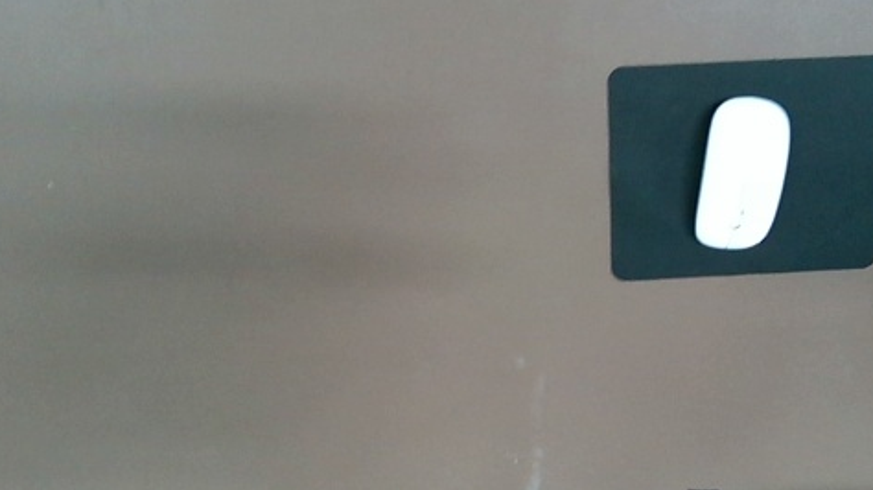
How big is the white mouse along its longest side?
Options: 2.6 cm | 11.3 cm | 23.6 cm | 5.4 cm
11.3 cm
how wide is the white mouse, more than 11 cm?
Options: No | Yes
No
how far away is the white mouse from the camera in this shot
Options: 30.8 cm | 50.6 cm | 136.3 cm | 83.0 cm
50.6 cm
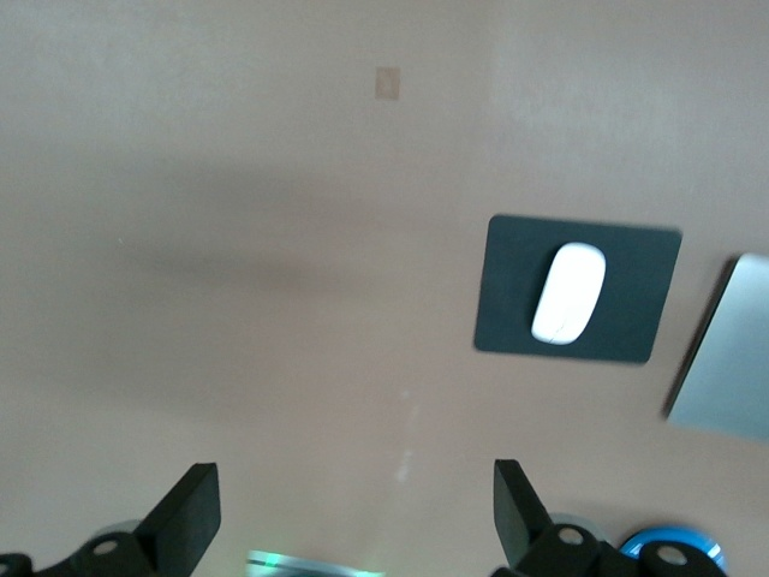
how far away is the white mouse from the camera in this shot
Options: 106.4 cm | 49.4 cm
49.4 cm
